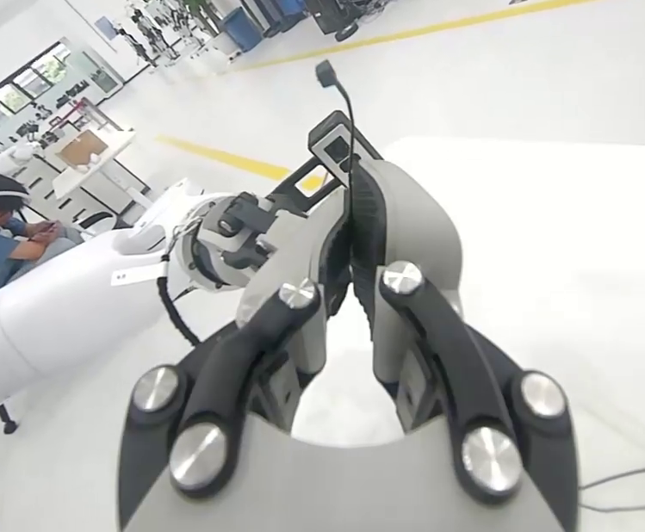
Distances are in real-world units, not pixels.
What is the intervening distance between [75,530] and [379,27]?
3565 millimetres

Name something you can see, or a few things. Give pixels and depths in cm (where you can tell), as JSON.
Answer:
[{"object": "zip tie", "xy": [349, 121]}, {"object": "small white tag", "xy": [131, 276], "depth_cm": 29.4}]

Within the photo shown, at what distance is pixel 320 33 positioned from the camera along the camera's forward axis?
12.467 ft

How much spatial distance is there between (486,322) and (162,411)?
1.218 feet

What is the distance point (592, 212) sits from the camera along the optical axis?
0.385m

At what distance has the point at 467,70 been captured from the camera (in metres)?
1.903

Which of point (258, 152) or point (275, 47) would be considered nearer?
point (258, 152)

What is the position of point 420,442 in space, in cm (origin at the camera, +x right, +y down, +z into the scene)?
(1.6, 2.7, 6.7)

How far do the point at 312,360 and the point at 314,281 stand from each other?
0.018 metres

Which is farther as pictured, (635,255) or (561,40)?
(561,40)

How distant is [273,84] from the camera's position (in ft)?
11.873

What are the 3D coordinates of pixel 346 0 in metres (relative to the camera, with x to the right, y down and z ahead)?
(0.228, -2.584, 3.271)

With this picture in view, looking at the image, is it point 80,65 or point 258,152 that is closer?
point 258,152

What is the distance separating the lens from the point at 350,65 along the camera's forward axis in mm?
2847

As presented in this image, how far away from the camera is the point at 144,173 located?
414.9 centimetres

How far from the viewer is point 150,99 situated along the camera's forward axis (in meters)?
5.678

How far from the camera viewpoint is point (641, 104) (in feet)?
3.922

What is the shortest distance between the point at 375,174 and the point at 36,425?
2.694 metres
